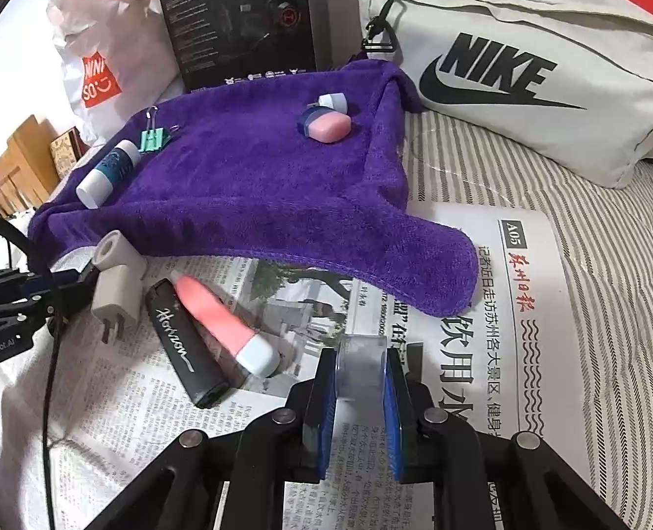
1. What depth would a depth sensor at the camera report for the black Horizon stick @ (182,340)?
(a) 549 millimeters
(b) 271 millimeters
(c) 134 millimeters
c
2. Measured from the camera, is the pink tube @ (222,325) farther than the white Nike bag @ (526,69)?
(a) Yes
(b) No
b
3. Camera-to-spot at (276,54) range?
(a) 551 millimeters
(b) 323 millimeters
b
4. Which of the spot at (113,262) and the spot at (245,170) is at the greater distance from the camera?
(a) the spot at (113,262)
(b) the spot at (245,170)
b
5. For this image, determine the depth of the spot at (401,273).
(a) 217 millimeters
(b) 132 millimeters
b
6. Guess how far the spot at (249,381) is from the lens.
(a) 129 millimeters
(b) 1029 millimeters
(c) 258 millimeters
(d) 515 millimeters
a
